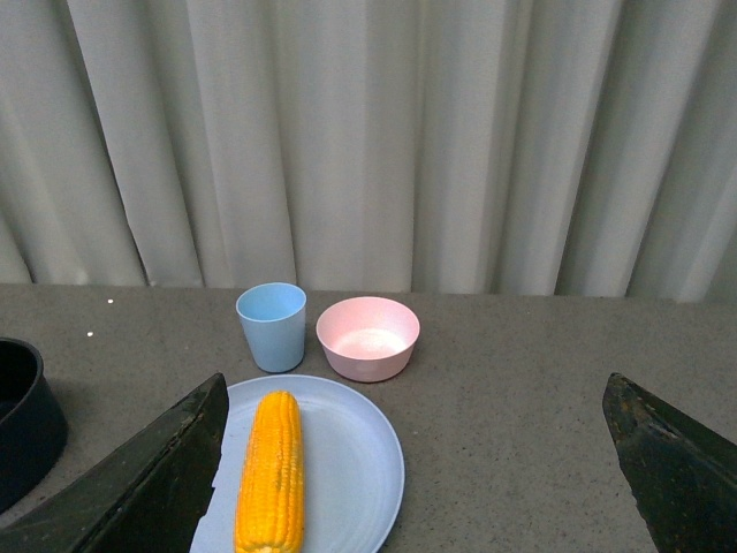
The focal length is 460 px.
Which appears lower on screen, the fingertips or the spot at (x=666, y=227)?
the fingertips
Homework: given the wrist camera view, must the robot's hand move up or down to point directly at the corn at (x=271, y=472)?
down
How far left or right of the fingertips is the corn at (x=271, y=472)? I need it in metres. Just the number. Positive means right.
-0.084
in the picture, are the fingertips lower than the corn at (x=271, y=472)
no
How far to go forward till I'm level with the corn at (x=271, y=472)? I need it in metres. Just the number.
0.155
